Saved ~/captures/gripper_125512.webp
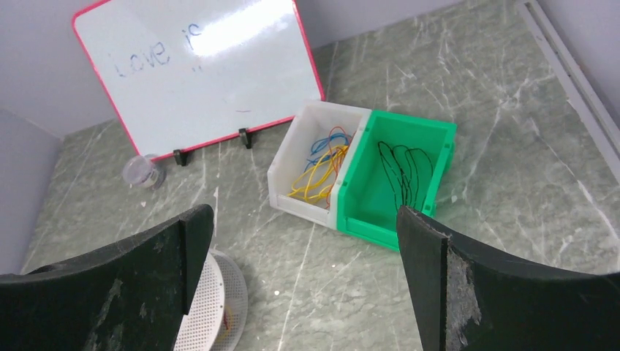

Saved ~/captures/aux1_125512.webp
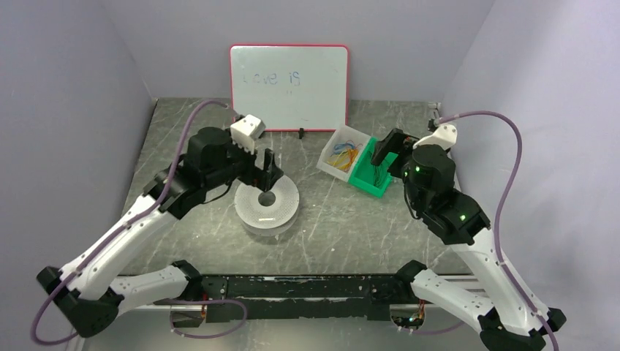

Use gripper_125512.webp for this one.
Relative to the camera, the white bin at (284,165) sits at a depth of 50.6 cm.
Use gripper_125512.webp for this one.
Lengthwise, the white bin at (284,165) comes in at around 18.4 cm.
